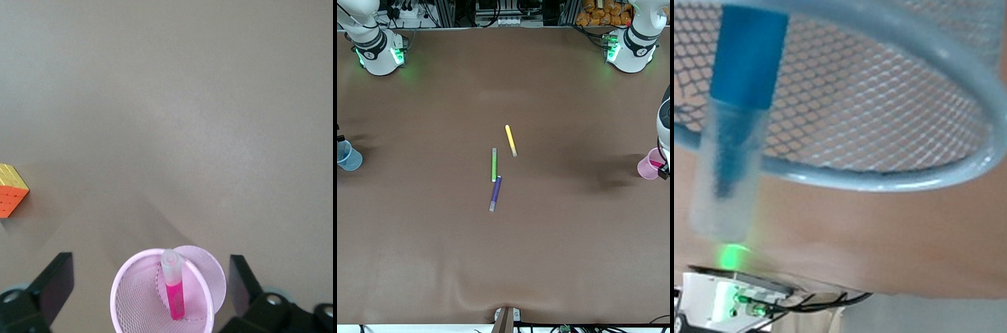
When the spot at [882, 25] and the spot at [756, 137] are compared by camera distance, the farther is the spot at [756, 137].
In camera coordinates, the spot at [682, 236] has a depth of 36 in.
Measured from the camera, the spot at [821, 158] is 6 in away.
In camera coordinates, the spot at [976, 113] has a depth of 5 in.
